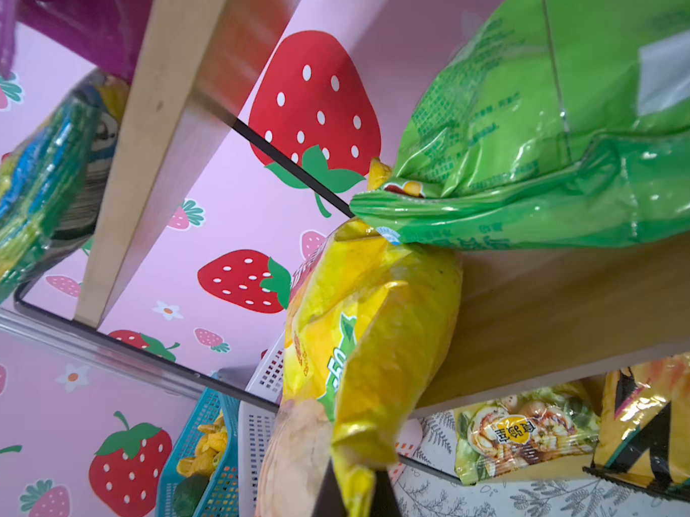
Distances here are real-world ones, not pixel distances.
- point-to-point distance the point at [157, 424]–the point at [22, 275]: 0.923 m
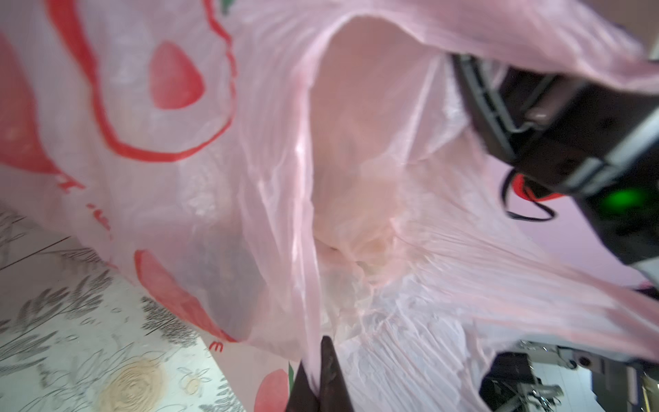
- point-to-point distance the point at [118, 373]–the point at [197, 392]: 0.063 m
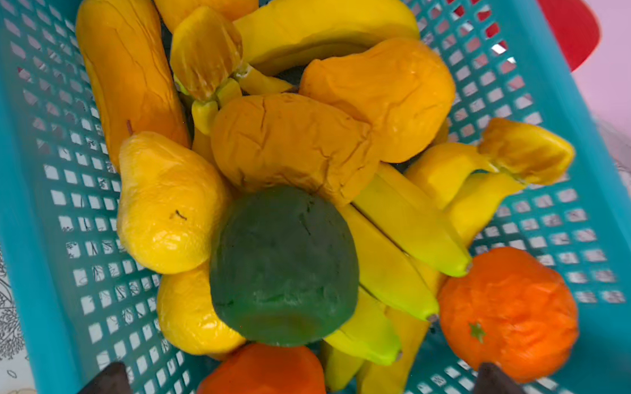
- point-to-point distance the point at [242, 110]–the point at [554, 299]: 0.182 m
